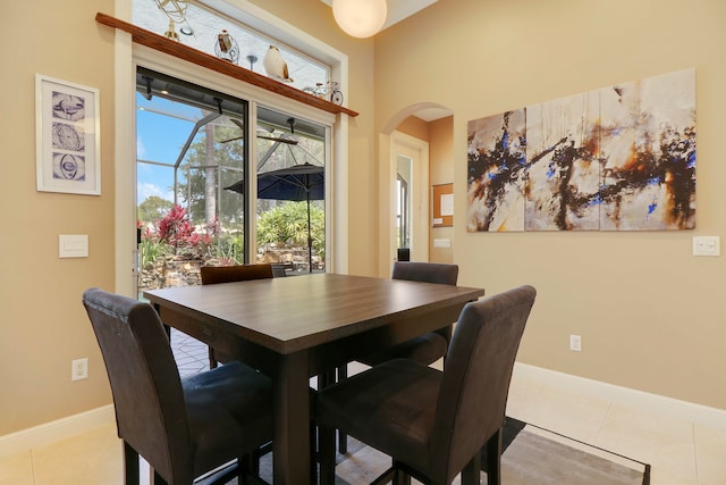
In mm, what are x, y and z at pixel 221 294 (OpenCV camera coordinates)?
(-624, 230, 1513)

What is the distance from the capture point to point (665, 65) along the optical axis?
2223mm

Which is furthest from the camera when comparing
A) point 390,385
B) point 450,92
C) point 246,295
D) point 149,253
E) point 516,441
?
point 450,92

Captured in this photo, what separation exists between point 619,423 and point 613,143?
1839 mm

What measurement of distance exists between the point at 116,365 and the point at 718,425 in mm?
3134

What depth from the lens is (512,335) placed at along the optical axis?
3.41ft

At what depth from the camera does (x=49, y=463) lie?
1728mm

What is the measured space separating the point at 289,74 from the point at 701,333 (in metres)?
3.77

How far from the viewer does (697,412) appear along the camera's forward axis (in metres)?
2.13

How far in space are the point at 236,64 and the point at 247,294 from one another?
7.16 feet

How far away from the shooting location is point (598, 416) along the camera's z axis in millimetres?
2221

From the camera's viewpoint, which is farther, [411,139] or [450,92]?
[411,139]

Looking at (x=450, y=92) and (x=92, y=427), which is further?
(x=450, y=92)

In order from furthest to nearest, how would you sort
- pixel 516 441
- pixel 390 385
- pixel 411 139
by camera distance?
pixel 411 139, pixel 516 441, pixel 390 385

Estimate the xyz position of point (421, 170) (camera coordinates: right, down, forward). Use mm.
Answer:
(859, -1051, 5039)

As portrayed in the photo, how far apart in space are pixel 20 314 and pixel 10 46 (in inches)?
55.6

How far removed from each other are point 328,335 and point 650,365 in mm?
2515

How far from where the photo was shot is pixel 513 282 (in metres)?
2.93

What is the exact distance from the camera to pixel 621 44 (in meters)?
2.38

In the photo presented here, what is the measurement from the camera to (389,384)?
1.23 m

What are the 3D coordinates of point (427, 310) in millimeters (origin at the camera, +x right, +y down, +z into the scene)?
(240, 255, 1284)

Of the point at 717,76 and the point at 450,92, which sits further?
the point at 450,92

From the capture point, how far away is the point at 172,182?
2.54 meters
